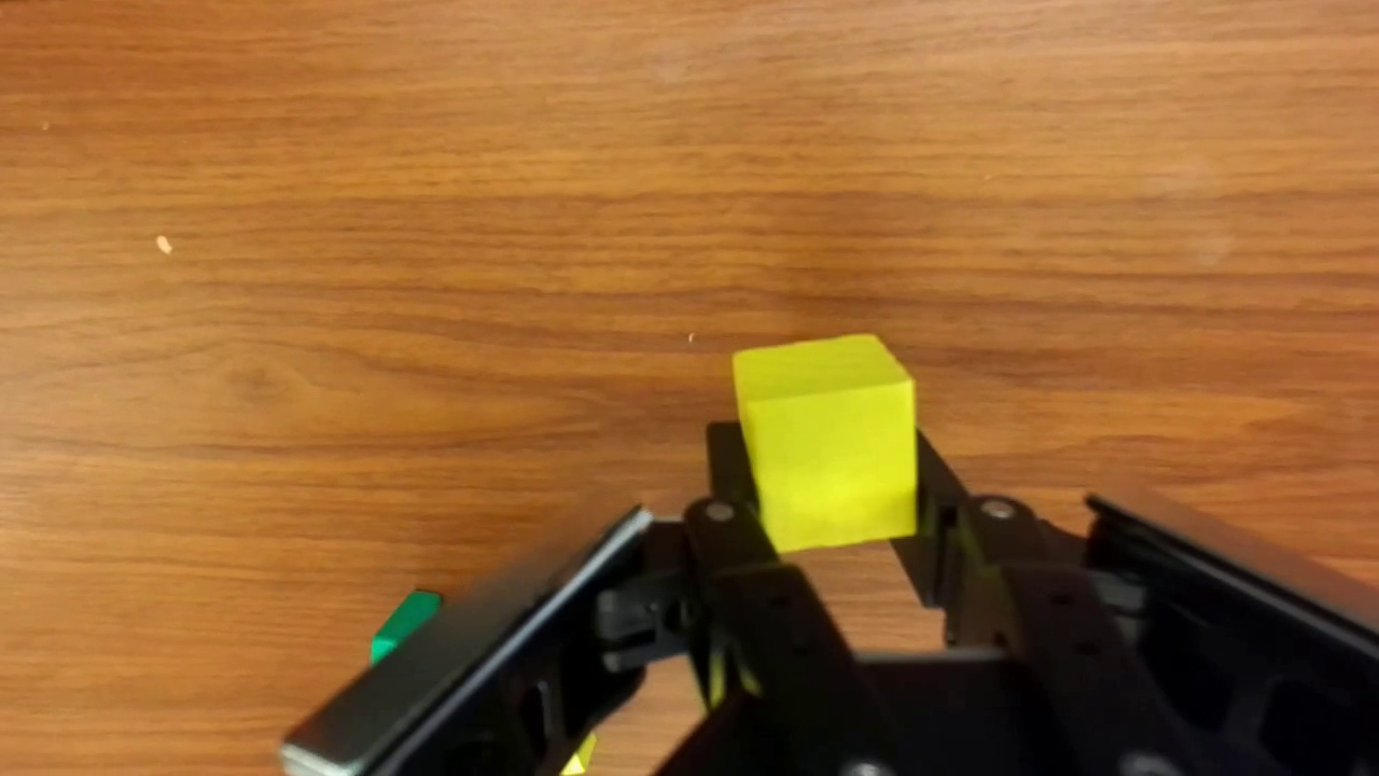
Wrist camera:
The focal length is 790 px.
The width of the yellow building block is 3.1 centimeters.
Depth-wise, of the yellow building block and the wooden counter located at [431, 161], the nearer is the yellow building block.
